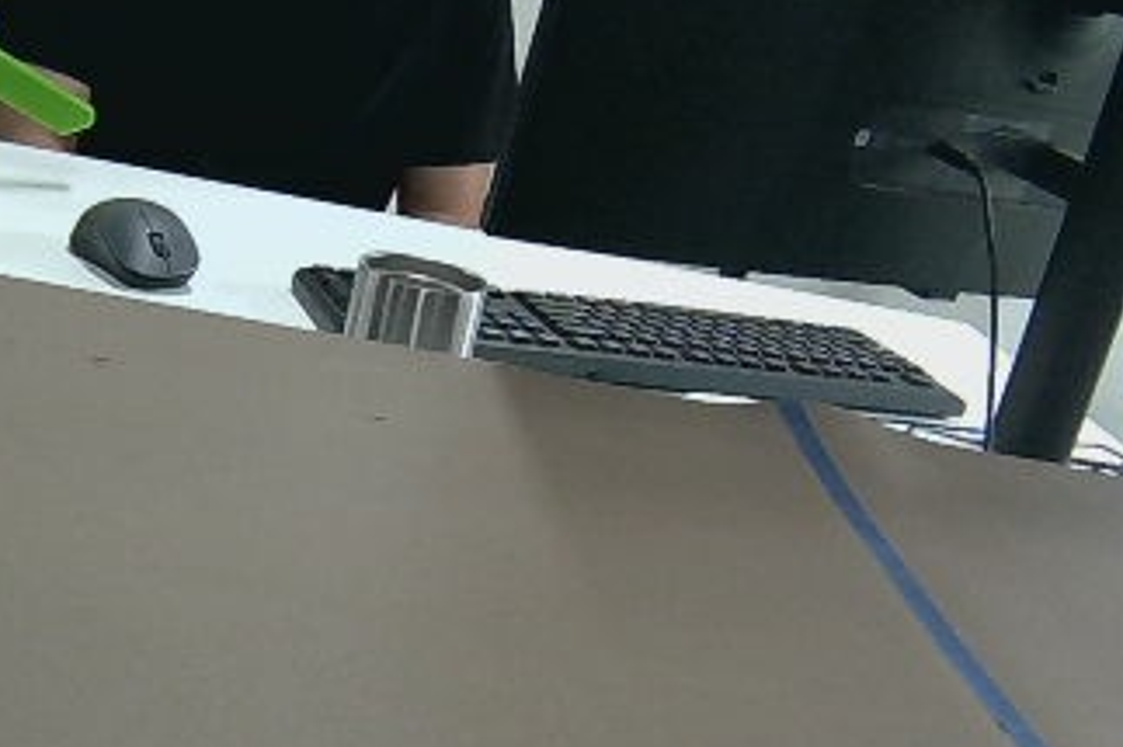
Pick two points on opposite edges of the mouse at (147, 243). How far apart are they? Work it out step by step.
Actual size ≈ 8.1 cm
Opposite edges: (71, 243), (192, 243)
Size in the image = 192 - 71 = 121 px
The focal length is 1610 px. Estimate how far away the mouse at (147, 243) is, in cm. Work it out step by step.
Distance = focal length * actual size / size in the image = 1610 * 8.1 / 121 = 107.8 cm
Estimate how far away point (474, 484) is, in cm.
53.4
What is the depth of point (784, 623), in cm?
48.0
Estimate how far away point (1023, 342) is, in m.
0.765
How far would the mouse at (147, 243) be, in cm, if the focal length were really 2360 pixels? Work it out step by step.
Distance = focal length * actual size / size in the image = 2360 * 8.1 / 121 = 158.0 cm
